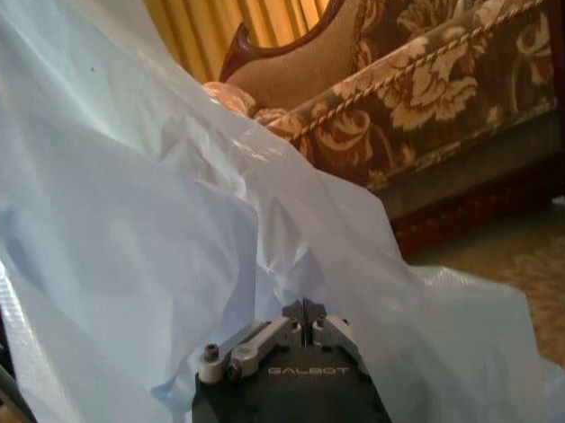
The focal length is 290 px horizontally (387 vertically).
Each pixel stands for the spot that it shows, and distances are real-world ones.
pixel (498,89) / pixel (259,25) distance: 1881 mm
pixel (541,46) / pixel (540,279) distance: 379 mm
pixel (461,109) / pixel (218,61) distance: 2051 mm
pixel (541,46) distance from viewpoint: 605 mm
camera range to pixel (498,89): 629 mm
pixel (495,181) depth from viewpoint: 744 mm
